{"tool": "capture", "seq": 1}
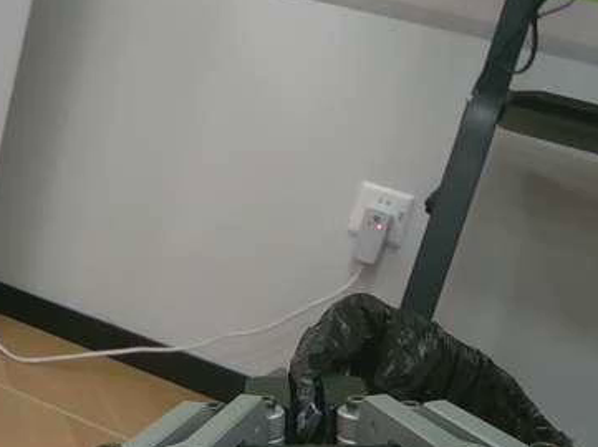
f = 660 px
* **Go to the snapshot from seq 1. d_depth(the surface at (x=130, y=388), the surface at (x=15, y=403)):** 15.1 cm
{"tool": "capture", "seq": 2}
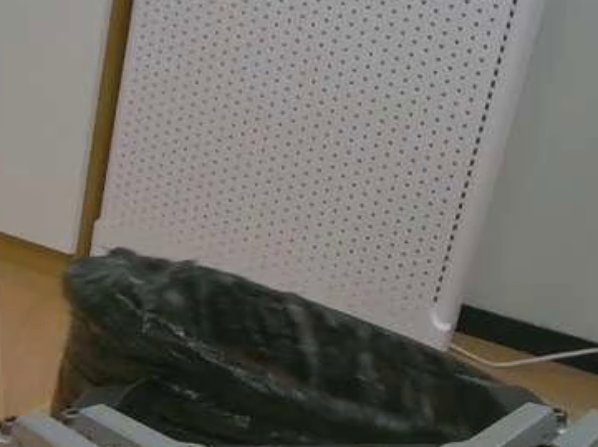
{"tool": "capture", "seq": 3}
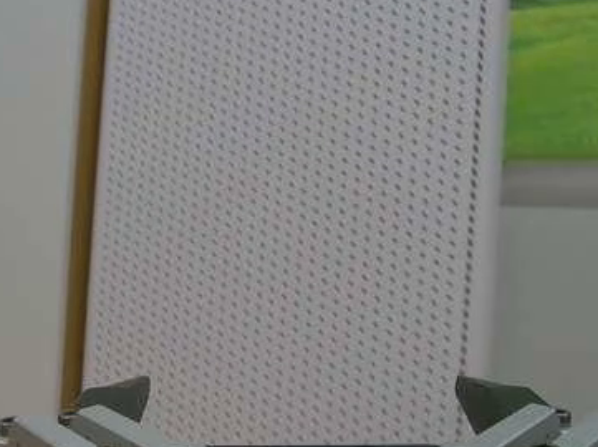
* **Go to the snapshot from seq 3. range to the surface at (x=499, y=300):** 121.2 cm
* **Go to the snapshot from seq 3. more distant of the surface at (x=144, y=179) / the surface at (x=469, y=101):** the surface at (x=144, y=179)
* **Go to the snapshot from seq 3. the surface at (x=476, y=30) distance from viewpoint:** 78.4 cm
